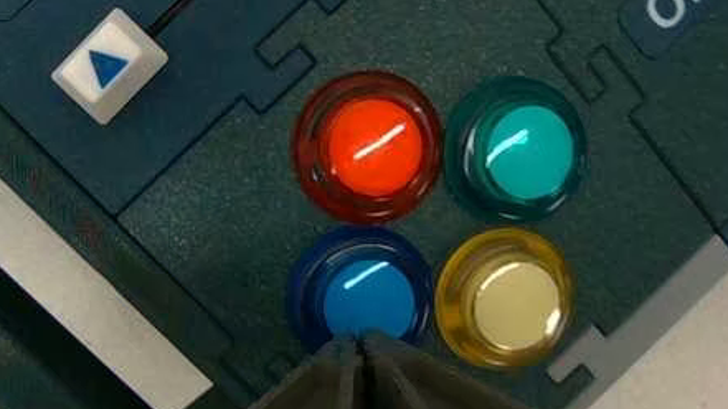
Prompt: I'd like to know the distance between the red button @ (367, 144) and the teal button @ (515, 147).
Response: About 3.2cm, straight-line.

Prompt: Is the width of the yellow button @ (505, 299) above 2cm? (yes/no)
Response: yes

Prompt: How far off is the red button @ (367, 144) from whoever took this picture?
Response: 14.8cm.

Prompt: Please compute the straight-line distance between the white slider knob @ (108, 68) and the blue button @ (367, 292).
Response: Close to 6.9cm.

